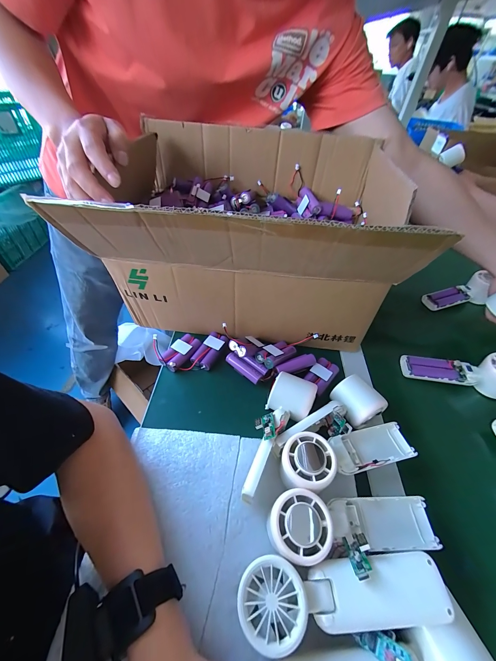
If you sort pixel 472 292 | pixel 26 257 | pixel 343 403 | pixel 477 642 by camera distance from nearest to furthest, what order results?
pixel 477 642
pixel 343 403
pixel 472 292
pixel 26 257

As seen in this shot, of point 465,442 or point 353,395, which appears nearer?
point 353,395

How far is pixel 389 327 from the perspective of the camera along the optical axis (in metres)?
0.615

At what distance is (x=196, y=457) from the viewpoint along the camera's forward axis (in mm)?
313

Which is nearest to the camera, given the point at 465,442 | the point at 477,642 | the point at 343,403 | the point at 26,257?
the point at 477,642

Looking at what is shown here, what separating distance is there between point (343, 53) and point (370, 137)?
0.123 metres

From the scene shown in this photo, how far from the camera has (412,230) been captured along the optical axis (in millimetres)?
226

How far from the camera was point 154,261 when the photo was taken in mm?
332

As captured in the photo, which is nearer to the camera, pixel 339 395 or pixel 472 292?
pixel 339 395

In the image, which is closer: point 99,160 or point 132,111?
point 99,160

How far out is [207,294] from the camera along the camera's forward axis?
382 millimetres

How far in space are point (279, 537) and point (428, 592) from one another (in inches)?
4.79

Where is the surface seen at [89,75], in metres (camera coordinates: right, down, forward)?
(-0.248, -0.399, 0.398)

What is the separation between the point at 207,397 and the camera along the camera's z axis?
0.382 m

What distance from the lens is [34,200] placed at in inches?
9.31

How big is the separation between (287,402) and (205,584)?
197 millimetres

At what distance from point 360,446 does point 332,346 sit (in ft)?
0.568

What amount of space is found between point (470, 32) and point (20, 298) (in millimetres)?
2669

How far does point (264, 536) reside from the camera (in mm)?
264

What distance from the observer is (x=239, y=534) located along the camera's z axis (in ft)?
0.871

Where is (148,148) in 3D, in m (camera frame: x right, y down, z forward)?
(-0.157, -0.287, 0.401)

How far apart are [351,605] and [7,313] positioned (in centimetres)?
190.3

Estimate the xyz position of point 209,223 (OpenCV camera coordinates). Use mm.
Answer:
(-36, -102, 243)
